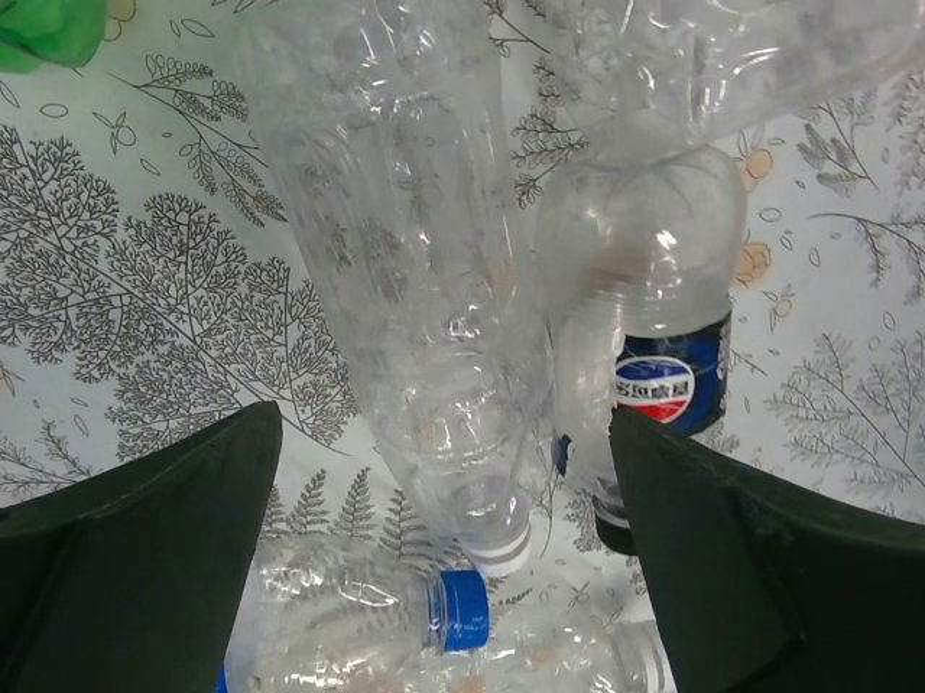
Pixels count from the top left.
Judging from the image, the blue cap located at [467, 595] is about 3.0 centimeters long.
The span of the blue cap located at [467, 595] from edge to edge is 1.6 centimeters.
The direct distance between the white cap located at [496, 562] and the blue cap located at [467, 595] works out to 1.7 centimeters.
